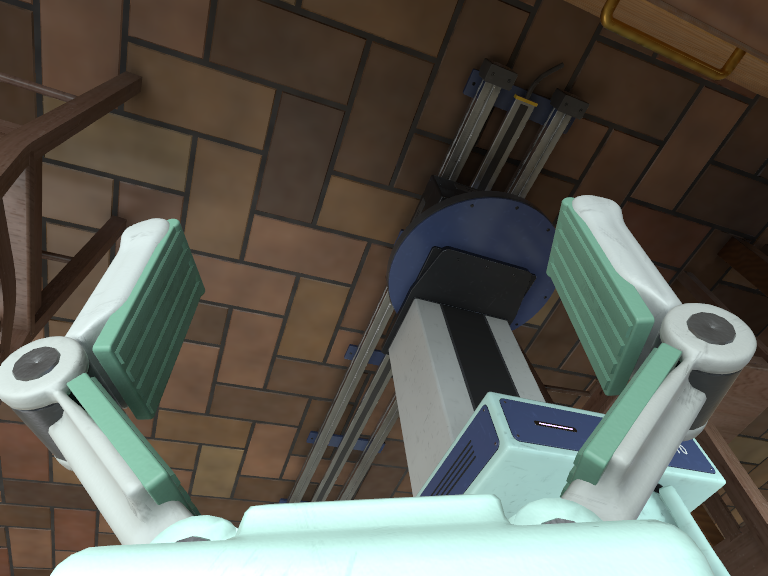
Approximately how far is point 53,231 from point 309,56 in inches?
31.50

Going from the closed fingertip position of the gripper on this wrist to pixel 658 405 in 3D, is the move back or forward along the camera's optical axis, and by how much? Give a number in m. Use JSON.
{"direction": "back", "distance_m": 0.055}

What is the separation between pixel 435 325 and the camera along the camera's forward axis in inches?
45.84

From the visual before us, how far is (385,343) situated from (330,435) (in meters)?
0.689

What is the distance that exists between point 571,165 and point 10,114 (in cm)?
135.7

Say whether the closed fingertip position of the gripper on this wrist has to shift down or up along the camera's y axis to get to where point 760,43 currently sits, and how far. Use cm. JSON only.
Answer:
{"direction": "up", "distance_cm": 15.3}

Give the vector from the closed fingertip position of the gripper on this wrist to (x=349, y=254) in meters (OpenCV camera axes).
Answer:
(-0.095, -0.084, 1.304)

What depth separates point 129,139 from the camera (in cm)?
118.8

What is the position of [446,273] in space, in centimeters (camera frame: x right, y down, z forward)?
(14.8, -3.4, 119.9)

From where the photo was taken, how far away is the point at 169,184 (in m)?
1.262

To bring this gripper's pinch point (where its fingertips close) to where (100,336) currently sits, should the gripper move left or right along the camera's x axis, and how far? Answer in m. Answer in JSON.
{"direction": "left", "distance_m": 0.052}

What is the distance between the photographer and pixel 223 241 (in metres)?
1.372

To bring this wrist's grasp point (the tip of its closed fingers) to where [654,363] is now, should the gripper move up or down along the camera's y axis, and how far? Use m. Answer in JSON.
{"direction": "down", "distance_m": 0.025}

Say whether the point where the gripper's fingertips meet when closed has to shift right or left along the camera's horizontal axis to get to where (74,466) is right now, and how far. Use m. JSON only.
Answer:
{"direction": "left", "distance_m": 0.049}

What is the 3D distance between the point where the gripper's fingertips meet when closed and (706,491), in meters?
0.769

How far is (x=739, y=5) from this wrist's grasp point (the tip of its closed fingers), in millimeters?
344

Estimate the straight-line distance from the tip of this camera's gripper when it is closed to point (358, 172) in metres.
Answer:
1.198

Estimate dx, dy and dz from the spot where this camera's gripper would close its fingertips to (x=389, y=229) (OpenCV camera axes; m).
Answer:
(0.018, -0.151, 1.270)

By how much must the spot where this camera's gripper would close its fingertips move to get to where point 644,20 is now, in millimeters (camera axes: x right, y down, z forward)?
(357, -351, 549)

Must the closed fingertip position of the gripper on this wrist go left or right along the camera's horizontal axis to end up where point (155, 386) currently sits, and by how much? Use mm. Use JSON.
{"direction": "left", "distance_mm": 48}
